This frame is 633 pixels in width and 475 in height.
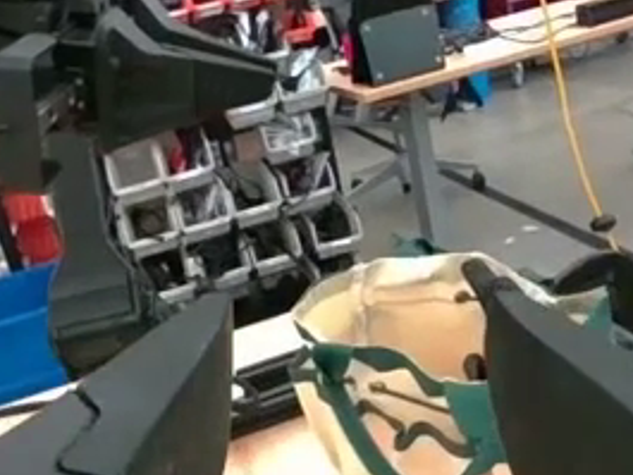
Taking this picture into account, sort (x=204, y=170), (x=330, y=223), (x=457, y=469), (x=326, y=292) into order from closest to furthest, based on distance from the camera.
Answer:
(x=457, y=469), (x=326, y=292), (x=204, y=170), (x=330, y=223)

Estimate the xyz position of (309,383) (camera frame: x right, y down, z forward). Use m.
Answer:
(-0.005, 0.089, 0.485)

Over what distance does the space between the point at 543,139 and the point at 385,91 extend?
6.814 feet

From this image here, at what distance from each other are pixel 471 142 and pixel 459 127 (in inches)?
13.65

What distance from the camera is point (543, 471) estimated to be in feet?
0.296

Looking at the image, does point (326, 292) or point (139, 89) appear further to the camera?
point (326, 292)

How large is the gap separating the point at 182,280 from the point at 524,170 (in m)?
2.018

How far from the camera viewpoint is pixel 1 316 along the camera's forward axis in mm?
2450

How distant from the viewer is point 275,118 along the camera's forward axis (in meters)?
2.248

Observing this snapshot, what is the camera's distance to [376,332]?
22.01 inches

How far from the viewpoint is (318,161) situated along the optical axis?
2.373 meters

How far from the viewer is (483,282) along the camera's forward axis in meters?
0.464

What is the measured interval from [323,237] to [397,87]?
528 mm

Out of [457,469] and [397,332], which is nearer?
[457,469]

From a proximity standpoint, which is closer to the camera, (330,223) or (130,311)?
(130,311)

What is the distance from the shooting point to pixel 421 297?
1.777 feet

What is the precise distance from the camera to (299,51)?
231.3 centimetres

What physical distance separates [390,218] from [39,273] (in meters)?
1.562

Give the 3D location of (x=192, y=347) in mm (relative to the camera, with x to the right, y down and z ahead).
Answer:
(-14, 12, 86)

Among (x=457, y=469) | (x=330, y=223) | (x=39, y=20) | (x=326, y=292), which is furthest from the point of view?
(x=330, y=223)

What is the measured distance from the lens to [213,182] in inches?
90.02

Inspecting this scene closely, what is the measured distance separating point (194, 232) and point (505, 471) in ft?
6.362

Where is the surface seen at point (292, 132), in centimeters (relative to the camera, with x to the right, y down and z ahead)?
(-7.5, -31.7, 230.9)
